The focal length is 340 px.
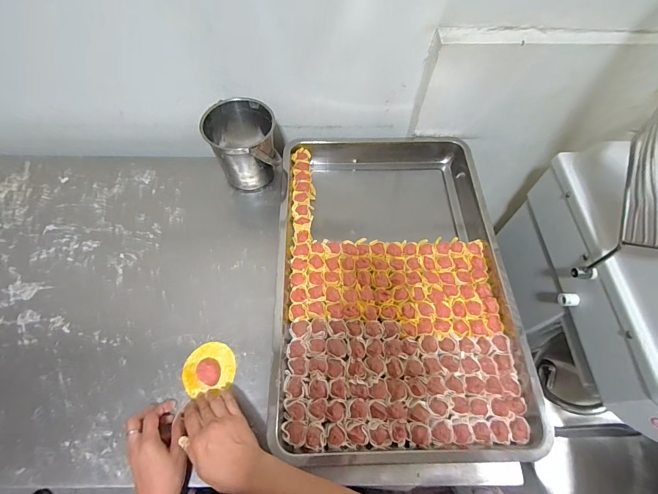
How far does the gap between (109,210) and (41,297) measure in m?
0.195

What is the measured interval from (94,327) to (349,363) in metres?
0.429

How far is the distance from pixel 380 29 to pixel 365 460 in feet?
2.189

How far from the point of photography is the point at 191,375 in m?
0.528

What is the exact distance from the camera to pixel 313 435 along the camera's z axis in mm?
467

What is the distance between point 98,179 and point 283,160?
39.2 cm

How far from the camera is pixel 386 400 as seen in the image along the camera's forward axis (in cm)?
49.0

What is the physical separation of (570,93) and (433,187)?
0.298 meters

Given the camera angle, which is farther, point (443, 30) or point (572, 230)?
point (572, 230)

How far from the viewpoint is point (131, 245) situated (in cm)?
63.8

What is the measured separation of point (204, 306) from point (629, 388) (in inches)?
26.95

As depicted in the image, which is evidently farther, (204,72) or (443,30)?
(204,72)

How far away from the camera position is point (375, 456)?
1.529ft

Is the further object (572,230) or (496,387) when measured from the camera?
(572,230)

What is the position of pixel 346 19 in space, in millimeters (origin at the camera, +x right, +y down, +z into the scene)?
(29, -371, 550)

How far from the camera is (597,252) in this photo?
1.867 ft

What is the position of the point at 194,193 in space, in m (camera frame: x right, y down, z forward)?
(-0.281, -0.112, 0.702)

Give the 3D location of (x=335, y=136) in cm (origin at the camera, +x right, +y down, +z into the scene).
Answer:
(1.4, -24.8, 75.8)

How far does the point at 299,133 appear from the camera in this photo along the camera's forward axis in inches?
29.14

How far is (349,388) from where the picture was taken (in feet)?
1.638

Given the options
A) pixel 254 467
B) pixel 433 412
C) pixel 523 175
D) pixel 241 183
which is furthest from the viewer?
pixel 523 175

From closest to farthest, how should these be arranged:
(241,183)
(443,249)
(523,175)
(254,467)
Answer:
(254,467)
(443,249)
(241,183)
(523,175)

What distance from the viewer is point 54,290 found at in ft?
1.960
